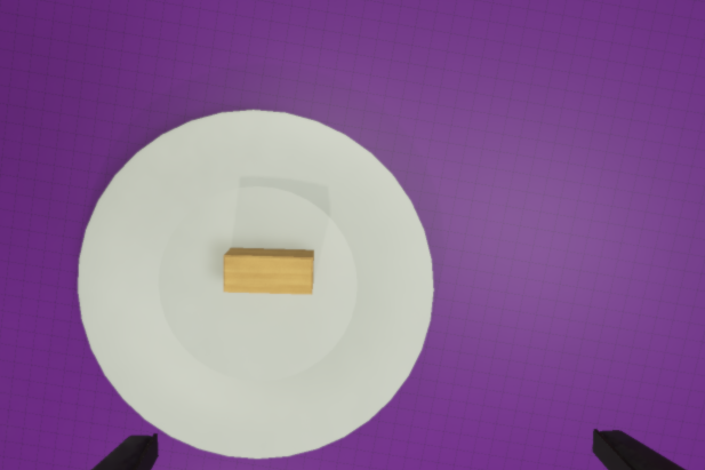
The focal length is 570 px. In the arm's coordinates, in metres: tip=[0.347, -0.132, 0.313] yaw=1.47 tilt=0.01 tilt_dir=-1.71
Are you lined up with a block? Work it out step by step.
Block: at (269, 271)
Spot straight below the gripper: (342, 229)
Error right in the picture ≈ -0.051 m
Error up in the picture ≈ -0.025 m
Picture right, in the arm's axes = (cos(yaw), sin(yaw)) = (cos(1.47), sin(1.47)) = (0.101, 0.995)
Picture up, in the arm's axes = (-sin(yaw), cos(yaw)) = (-0.995, 0.101)
Move = error right · picture right + error up · picture up = -0.051 · (0.101, 0.995) + (-0.025) · (-0.995, 0.101) = (0.020, -0.053) m
New position = tip + move = (0.347, -0.132) + (0.020, -0.053) = (0.367, -0.185) m
Distance to move = √(0.020² + (-0.053)²) = 0.057 m
Lined up (within 0.02 m)? 0.057 ≥ 0.02, so no
